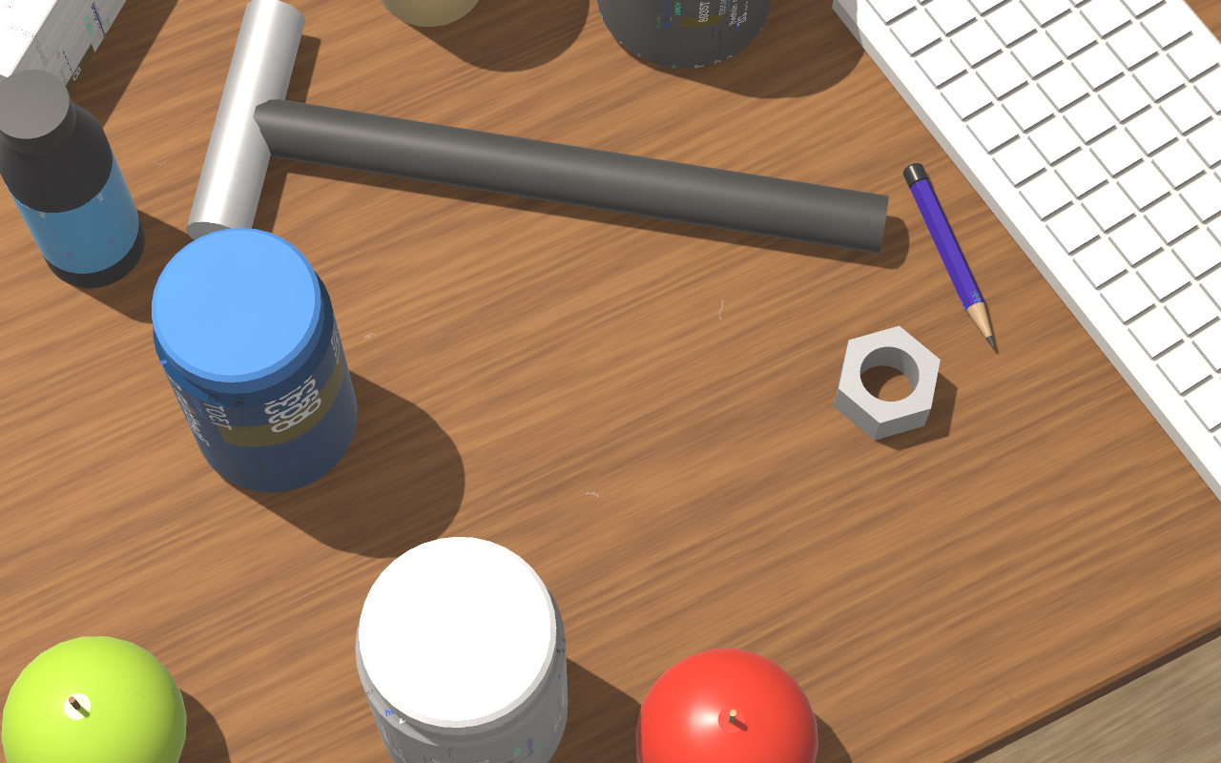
Relative to the camera, point x=1011, y=699 sits at a depth of 91.2 cm.
The photo places the jar at x=464, y=656 at a depth of 79.8 cm.
The distance between the camera and the bottle at x=67, y=182 comes out to 89.4 cm.
Looking through the camera, the nut at x=895, y=356 is about 95.5 cm away.
Seen from the camera, the pencil at x=947, y=247 lies at a depth of 97.7 cm.
Point x=68, y=547 appears at a camera distance of 93.3 cm.
The camera sees point x=94, y=670 at a depth of 85.1 cm.
